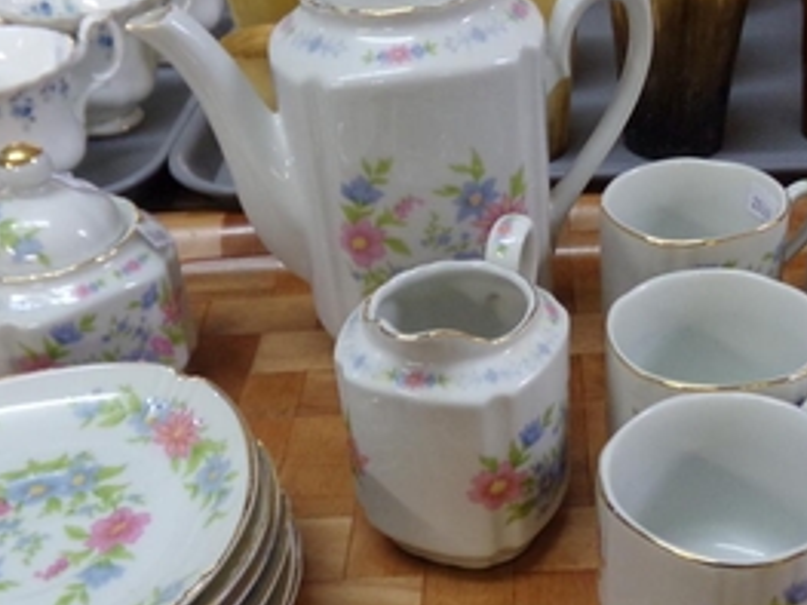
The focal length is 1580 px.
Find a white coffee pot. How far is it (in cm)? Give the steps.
Pixel: (400, 102)
Edge pixels: (234, 170), (645, 4)
Apparent size = √((645 - 234)² + (170 - 4)²) = 443 px
Actual size ≈ 13.9 cm
Depth = focal length · actual size / apparent size = 1580 · 13.9 / 443 = 49.6 cm
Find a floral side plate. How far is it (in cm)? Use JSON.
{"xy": [4, 535], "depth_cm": 47.0}
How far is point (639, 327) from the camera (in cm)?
50.6
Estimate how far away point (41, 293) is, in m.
0.508
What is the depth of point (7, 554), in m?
0.464
